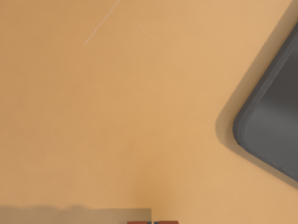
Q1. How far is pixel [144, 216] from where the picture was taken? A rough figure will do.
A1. ~11 cm

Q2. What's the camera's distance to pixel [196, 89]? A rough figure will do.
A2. ~11 cm

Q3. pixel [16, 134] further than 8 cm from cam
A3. yes

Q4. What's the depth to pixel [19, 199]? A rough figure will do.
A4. ~11 cm

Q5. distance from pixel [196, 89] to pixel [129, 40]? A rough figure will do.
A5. ~3 cm

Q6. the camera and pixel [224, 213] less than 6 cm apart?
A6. no

